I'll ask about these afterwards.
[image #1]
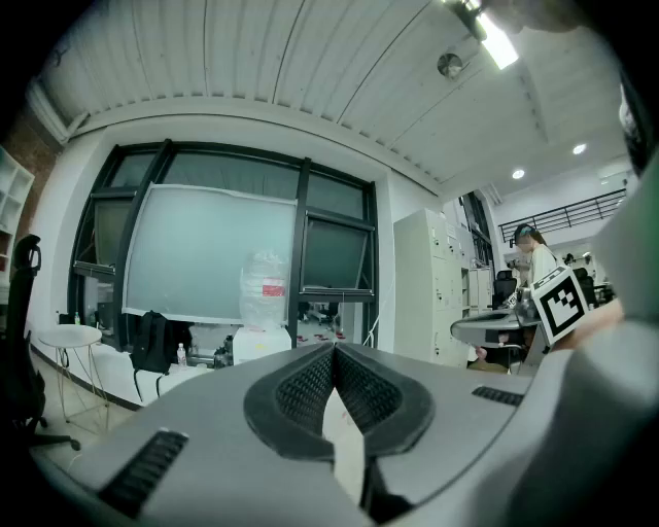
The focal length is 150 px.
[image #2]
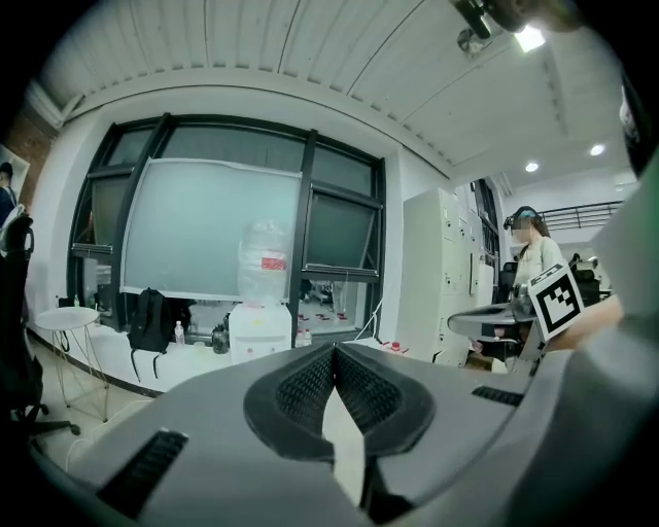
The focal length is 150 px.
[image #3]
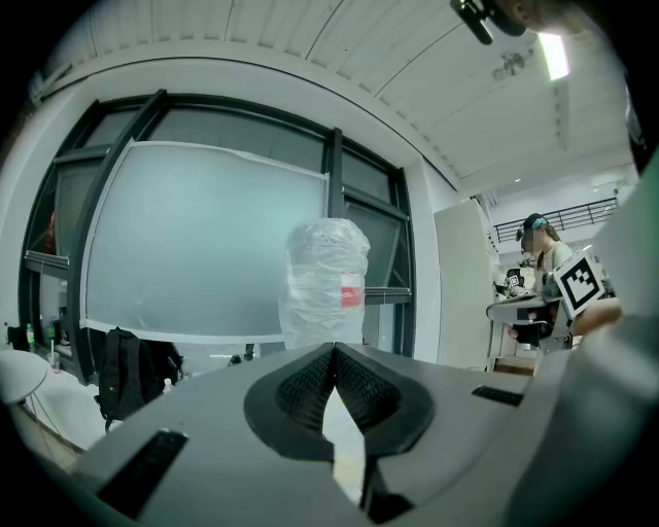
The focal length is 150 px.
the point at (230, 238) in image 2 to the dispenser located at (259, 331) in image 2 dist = 90 centimetres.
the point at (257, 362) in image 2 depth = 7 centimetres.
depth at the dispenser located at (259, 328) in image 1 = 75 centimetres.
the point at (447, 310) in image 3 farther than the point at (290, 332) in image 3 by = 71 centimetres.
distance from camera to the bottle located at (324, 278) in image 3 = 40 centimetres.
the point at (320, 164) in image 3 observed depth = 121 centimetres.
